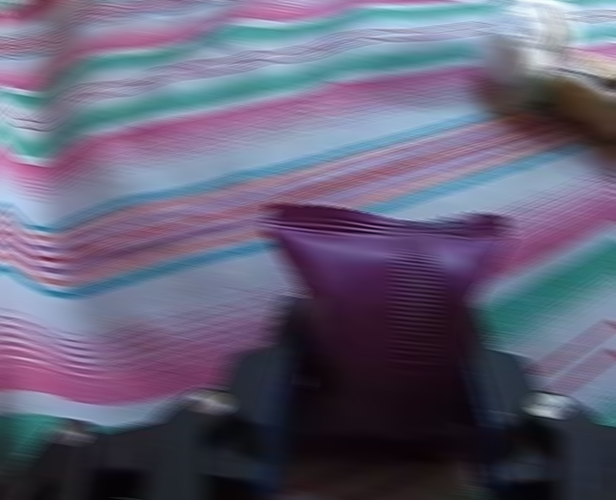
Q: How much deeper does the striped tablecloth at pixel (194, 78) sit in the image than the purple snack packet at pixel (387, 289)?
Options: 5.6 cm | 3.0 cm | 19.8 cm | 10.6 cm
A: 10.6 cm
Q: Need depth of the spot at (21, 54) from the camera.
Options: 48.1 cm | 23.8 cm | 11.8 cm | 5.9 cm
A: 23.8 cm
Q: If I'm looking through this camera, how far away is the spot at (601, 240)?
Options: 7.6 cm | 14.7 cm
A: 14.7 cm
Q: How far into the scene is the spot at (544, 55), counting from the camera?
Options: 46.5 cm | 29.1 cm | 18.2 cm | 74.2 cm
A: 18.2 cm
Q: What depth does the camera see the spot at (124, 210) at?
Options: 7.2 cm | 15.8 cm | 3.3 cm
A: 15.8 cm
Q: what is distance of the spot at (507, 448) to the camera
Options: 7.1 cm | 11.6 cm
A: 7.1 cm
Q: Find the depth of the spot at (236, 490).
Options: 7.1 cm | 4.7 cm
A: 7.1 cm
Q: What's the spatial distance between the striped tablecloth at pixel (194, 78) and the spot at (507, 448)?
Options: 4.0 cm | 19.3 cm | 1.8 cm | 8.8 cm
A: 19.3 cm
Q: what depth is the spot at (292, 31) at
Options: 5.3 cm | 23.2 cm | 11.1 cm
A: 23.2 cm
